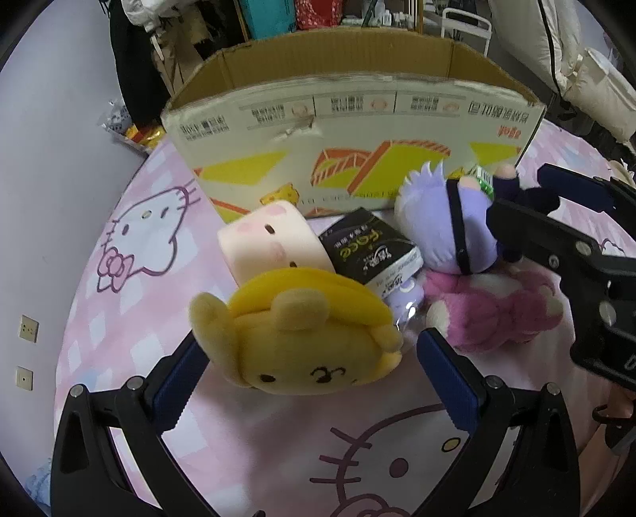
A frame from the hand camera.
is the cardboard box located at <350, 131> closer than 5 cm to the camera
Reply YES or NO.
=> NO
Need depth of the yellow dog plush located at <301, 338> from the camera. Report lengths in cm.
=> The camera is 8.1 cm from the yellow dog plush located at <301, 338>.
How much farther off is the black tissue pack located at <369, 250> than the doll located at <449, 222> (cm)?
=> The black tissue pack located at <369, 250> is farther by 2.6 cm.
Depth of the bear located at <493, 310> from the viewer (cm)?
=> Looks like 10.4 cm.
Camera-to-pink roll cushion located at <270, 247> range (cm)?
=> Close to 12.8 cm.
